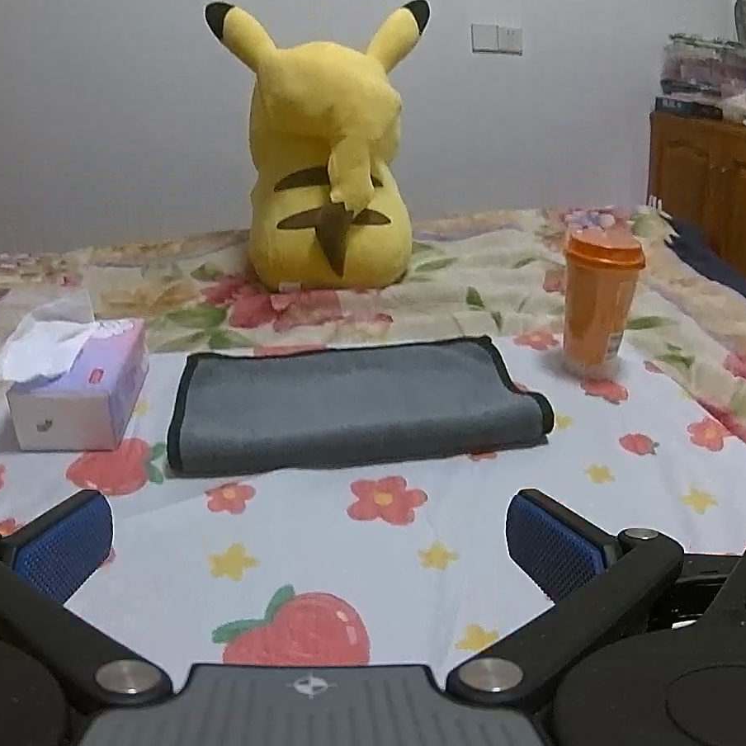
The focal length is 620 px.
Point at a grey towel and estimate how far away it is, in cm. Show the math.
Location: (438, 398)
Endpoints: (173, 417), (542, 396)
Span in the image = √((542 - 173)² + (417 - 396)²) = 370 px
True span ≈ 29.8 cm
Distance from the camera = focal length × true span / span in the image = 620 × 29.8 / 370 = 49.9 cm
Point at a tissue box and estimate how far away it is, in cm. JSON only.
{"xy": [81, 409], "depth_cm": 45.4}
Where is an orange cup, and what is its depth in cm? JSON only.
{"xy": [603, 261], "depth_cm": 50.5}
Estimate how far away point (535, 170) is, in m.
1.83
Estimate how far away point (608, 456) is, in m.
0.44
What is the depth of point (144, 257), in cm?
103.4
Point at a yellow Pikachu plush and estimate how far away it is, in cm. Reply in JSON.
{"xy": [323, 119], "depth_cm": 74.7}
